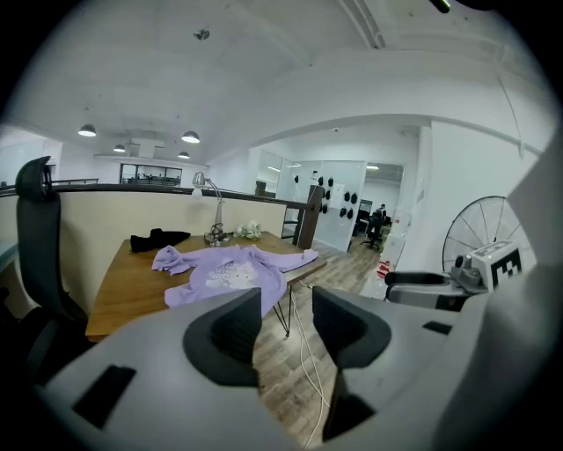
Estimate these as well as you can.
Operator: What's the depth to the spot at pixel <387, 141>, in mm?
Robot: 2345
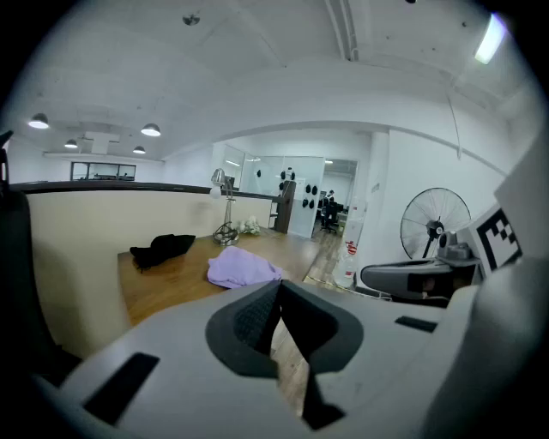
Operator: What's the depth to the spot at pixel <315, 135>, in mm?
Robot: 3264
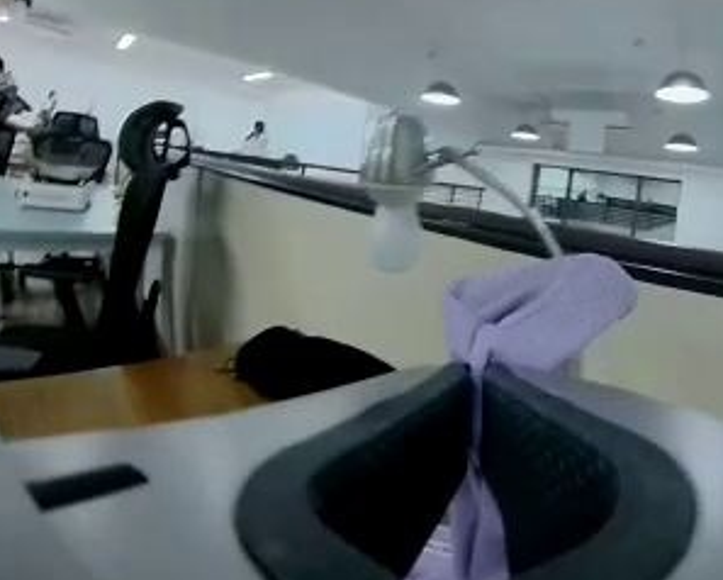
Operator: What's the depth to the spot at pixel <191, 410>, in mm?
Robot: 500
